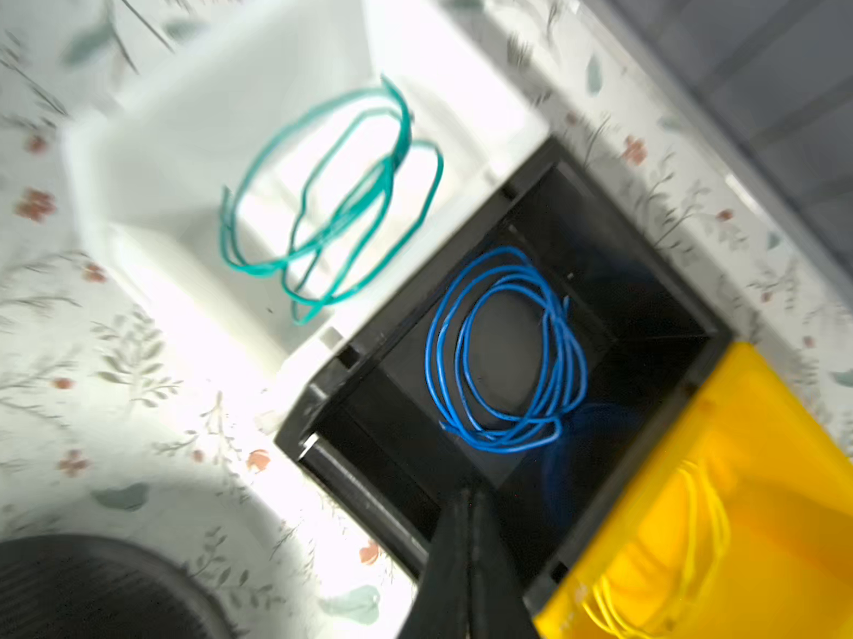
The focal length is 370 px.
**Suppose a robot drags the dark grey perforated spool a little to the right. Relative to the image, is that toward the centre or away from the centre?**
toward the centre

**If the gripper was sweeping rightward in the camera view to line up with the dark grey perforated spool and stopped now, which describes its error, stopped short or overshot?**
overshot

